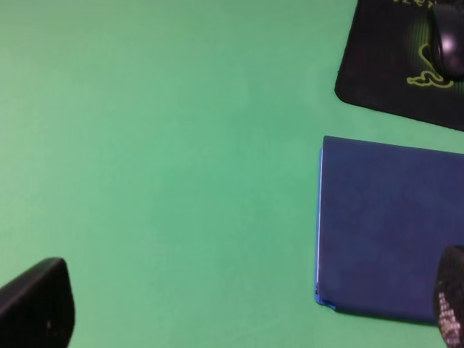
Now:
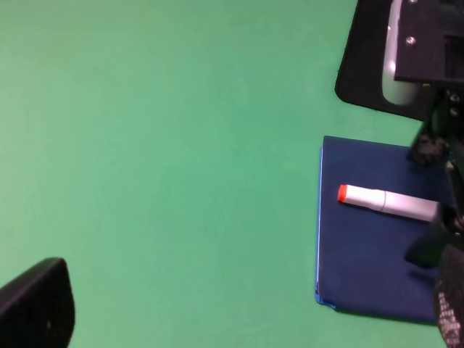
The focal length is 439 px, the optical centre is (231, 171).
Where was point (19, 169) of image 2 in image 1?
[18, 169]
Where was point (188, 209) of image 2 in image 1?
[188, 209]
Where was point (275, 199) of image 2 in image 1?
[275, 199]
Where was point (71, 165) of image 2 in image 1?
[70, 165]
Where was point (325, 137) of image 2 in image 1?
[325, 137]
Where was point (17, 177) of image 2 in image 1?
[16, 177]
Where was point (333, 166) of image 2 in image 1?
[333, 166]
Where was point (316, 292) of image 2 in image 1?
[316, 292]
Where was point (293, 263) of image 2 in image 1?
[293, 263]
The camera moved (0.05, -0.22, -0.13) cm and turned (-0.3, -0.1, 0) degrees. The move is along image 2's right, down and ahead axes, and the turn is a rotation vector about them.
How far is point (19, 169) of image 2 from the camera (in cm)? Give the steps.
Match in image 1: (18, 169)
Lens distortion: small
With the camera's turn undone = (18, 169) rotated by (0.3, 0.1, 0) degrees = (19, 167)
Shift in y = 167 - 169 = -2 px, too small to triangulate
Depth: about 41.0 cm
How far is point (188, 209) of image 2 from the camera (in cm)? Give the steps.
Match in image 1: (188, 209)
Lens distortion: small
With the camera's turn undone = (188, 209) rotated by (0.3, 0.1, 0) degrees = (189, 207)
Shift in y = 207 - 209 = -2 px, too small to triangulate
Depth: about 39.3 cm
